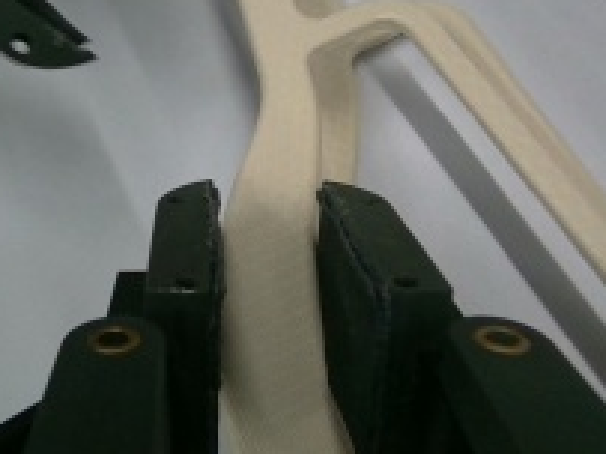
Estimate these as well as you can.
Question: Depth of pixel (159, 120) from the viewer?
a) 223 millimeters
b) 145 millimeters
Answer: b)

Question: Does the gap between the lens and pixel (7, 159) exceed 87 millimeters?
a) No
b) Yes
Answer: b)

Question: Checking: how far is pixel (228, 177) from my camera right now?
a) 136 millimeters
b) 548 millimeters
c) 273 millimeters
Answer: a)

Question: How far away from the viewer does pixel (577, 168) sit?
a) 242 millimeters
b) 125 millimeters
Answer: b)

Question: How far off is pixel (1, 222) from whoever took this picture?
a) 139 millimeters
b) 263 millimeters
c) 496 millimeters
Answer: a)

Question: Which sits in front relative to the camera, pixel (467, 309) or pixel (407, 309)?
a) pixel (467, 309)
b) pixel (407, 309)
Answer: b)

